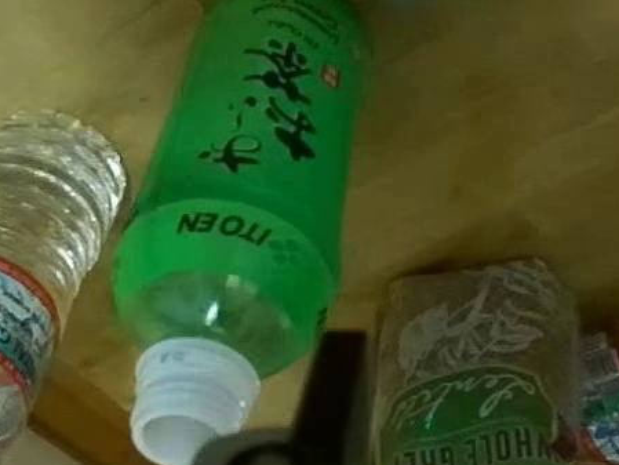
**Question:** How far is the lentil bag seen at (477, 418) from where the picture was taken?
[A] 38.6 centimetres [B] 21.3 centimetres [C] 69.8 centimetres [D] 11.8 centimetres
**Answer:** A

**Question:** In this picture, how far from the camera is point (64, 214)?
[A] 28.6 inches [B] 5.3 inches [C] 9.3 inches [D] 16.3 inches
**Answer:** D

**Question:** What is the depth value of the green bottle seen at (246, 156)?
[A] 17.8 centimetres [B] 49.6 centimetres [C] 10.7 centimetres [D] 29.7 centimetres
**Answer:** D

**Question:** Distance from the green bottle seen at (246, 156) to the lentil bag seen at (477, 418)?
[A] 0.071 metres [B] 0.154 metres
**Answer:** B

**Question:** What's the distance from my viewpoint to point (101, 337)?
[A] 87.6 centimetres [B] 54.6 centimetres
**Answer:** B

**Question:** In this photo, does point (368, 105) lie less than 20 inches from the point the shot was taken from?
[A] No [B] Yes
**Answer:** B

